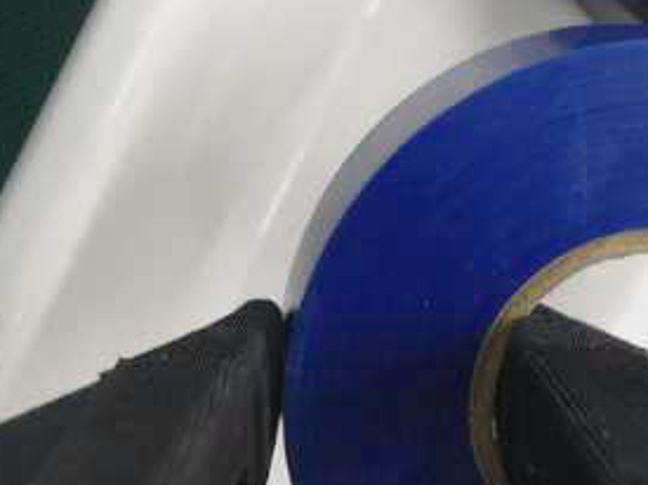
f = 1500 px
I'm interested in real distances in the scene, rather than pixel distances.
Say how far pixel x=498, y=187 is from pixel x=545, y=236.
Estimated: 0.006 metres.
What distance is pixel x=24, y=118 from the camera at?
Somewhere near 0.211 metres.
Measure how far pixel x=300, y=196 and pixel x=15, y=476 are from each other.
Around 0.111 metres, point to point.
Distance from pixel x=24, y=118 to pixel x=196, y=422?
About 0.112 metres, straight-line.
